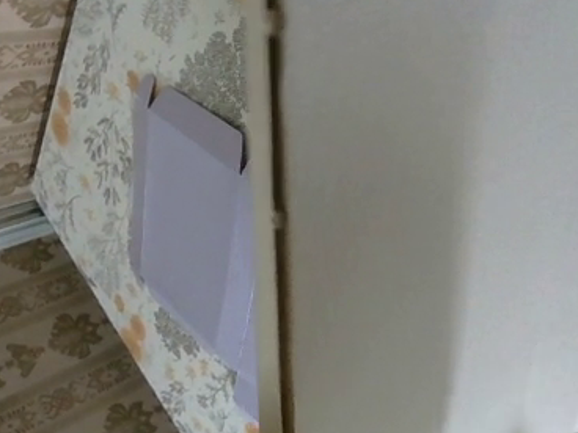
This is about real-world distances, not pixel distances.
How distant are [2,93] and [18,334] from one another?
30.9cm

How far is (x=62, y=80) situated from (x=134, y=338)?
30.2 centimetres

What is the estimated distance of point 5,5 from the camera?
564 millimetres

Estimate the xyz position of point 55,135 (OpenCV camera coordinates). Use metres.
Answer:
(-0.270, -0.093, 0.702)

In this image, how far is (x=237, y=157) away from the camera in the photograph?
0.48 metres

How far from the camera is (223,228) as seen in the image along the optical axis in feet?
1.70

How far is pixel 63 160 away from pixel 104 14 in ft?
0.69

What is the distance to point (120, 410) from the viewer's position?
0.77m

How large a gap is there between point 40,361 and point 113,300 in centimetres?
14.1

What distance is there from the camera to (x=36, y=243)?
85.1cm

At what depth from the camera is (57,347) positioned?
0.78m

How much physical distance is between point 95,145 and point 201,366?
0.26 metres

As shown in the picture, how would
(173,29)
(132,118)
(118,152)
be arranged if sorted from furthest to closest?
(118,152)
(132,118)
(173,29)

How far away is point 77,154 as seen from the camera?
680 millimetres

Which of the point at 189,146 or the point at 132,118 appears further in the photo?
the point at 132,118

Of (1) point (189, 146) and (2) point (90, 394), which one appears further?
(2) point (90, 394)

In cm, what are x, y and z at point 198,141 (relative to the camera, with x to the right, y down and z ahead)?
(-7.5, -6.1, 50.5)

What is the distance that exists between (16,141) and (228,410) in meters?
0.41

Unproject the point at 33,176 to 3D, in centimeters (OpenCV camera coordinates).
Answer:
(-32.9, -5.2, 77.9)

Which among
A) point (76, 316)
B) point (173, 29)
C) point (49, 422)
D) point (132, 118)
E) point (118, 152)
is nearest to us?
point (173, 29)

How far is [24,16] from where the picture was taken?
58.8 centimetres

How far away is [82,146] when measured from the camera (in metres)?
0.67

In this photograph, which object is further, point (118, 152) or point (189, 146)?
point (118, 152)
